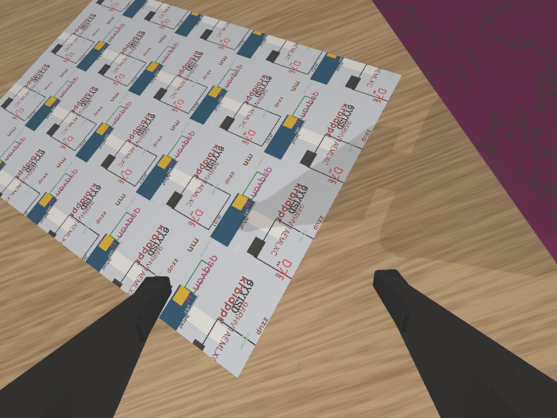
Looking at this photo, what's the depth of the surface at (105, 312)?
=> Around 155 mm.
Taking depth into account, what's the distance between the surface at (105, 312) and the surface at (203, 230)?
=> Around 75 mm.
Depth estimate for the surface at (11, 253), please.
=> Around 177 mm.
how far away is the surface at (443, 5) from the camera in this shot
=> Around 1150 mm.
